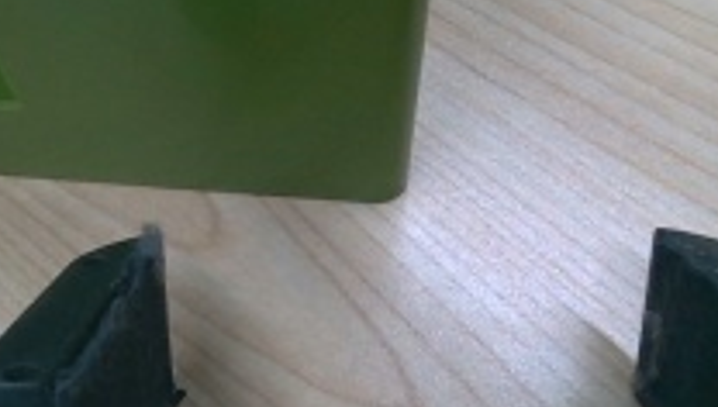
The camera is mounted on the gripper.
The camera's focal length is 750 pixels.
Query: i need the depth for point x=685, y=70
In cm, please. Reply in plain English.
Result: Point x=685, y=70 lies at roughly 13.8 cm from the camera.
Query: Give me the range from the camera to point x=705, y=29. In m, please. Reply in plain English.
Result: Point x=705, y=29 is at a depth of 0.143 m.
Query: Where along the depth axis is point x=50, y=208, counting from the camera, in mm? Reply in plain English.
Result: The camera is separated from point x=50, y=208 by 120 mm.
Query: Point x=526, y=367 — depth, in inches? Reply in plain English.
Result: Point x=526, y=367 lies at roughly 4.2 in from the camera.
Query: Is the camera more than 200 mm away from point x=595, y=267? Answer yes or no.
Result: no
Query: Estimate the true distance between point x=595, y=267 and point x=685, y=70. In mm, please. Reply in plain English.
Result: The vector from point x=595, y=267 to point x=685, y=70 has a length of 46 mm.
